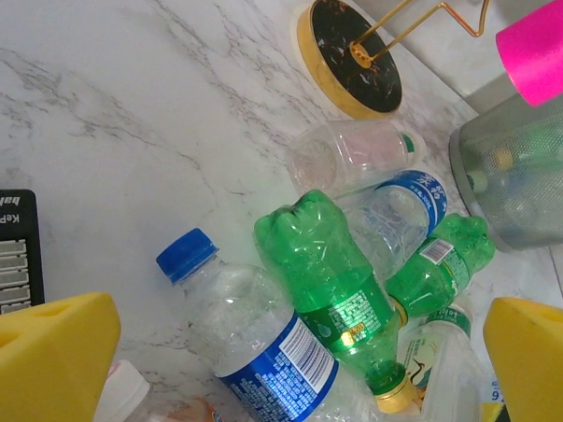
### Cutting the print down the middle and keeping only the left piece, would you still have most of the yellow cap at (x=399, y=398)?
A. yes B. no
B

### If pixels are streamed from the bottom row upward, does the blue-capped bottle at (x=246, y=329) arrive before the yellow cap at (x=399, y=398)?
A. yes B. no
B

### Which way does the yellow cap at (x=399, y=398) travel if it's shoved inward, toward the photo's middle, left or right?
A. right B. left
B

### Once the picture is rotated 180 degrees, which would have the larger top-origin y pixel value, the blue-capped bottle at (x=246, y=329) or the yellow cap at (x=399, y=398)?
A. the yellow cap B. the blue-capped bottle
B

### To shift a digital zoom from framing the green bottle at (x=457, y=249) to framing the blue-capped bottle at (x=246, y=329), which horizontal direction must the view pan in the image, right or left?
A. right B. left
B

### Considering only the blue-capped bottle at (x=246, y=329) and the green bottle at (x=457, y=249), is the blue-capped bottle at (x=246, y=329) in the background or the foreground?
A. the foreground B. the background
A

